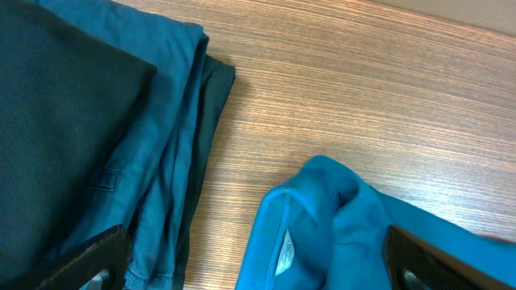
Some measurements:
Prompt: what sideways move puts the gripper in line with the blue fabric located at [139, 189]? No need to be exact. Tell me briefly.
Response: 9 cm to the left, roughly.

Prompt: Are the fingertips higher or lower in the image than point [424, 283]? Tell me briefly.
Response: In the image, the fingertips appear higher than point [424, 283].

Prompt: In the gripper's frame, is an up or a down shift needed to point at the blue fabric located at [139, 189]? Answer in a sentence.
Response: The gripper should go down.

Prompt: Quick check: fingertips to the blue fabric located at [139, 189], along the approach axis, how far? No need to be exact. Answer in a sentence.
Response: It's 9 cm.

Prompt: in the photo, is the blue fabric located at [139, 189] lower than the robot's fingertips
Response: No.

